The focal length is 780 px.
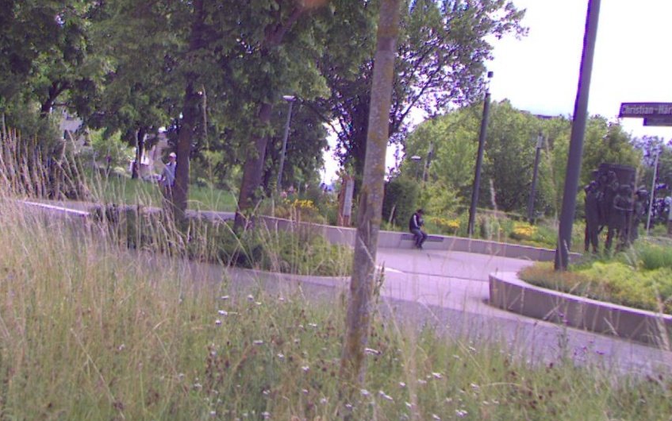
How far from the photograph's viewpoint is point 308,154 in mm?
50850

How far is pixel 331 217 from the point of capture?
24440mm

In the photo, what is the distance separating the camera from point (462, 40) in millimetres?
27769

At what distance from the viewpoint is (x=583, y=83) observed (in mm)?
13491

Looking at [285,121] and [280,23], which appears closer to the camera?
[280,23]

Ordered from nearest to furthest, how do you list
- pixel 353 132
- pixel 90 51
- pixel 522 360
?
pixel 522 360 < pixel 90 51 < pixel 353 132

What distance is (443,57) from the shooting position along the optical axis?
28.9 metres

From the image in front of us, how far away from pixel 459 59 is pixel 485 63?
3012mm

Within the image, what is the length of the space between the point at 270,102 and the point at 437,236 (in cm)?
1428

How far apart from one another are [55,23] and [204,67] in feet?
21.9

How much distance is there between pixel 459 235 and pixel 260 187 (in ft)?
54.2

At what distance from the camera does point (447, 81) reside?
31.3m

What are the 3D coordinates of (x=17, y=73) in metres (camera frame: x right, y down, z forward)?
(-8.51, -3.52, 19.86)

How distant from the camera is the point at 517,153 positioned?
254 ft

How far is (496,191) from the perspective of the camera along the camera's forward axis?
7723 centimetres

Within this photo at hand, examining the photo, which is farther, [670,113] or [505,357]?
[670,113]

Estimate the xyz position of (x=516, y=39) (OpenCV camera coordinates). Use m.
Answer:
(6.15, -5.75, 28.31)

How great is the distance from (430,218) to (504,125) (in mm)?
46885

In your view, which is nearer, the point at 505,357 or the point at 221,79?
the point at 505,357

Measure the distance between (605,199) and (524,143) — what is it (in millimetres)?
55101

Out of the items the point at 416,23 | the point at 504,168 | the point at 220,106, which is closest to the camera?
the point at 220,106

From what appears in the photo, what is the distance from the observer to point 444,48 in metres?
28.1

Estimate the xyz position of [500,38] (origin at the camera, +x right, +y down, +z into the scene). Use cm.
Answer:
(577, -597, 2914)
